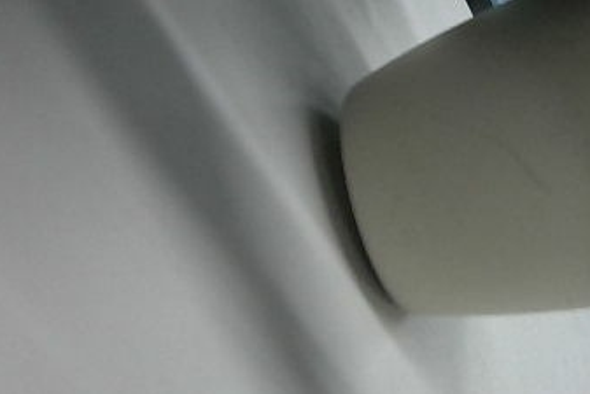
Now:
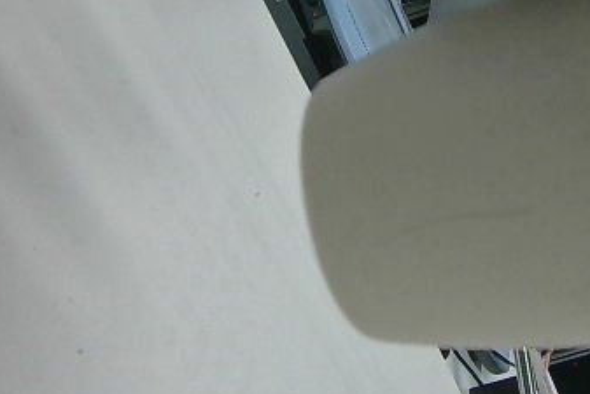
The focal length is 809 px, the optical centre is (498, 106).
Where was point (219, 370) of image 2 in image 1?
hidden
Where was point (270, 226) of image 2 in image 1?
hidden
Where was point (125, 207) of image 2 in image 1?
hidden
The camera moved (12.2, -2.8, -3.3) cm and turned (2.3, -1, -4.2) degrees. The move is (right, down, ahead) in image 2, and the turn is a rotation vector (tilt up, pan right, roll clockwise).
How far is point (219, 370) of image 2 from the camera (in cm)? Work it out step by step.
In image 1: hidden, so can't triangulate
Estimated depth ~ 33.7 cm
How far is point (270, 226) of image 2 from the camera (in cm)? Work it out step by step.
In image 1: hidden, so can't triangulate
Estimated depth ~ 42.2 cm
